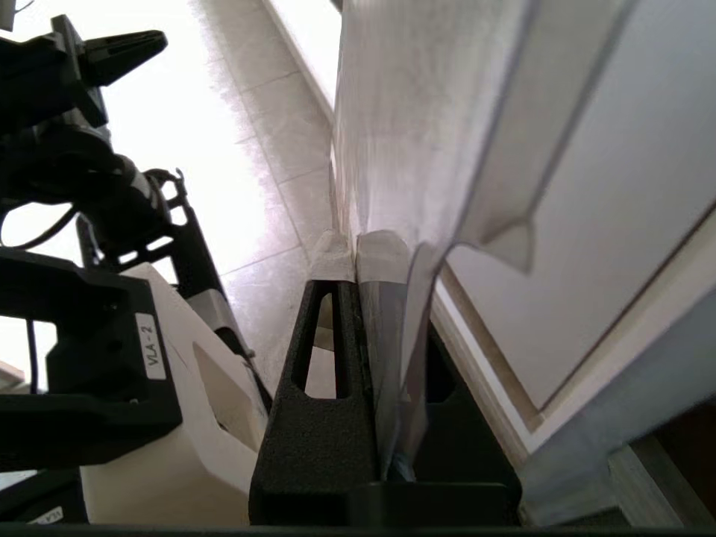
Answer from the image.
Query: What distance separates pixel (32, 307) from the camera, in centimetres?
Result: Close to 20.4 centimetres.
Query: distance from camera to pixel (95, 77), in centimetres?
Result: Roughly 37.2 centimetres from the viewpoint.
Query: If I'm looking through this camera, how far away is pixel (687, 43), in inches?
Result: It's 16.2 inches away.
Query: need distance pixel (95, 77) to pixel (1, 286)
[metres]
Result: 0.253 metres or so.
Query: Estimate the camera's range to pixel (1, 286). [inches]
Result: Approximately 7.4 inches.
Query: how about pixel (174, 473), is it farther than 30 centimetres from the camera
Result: No
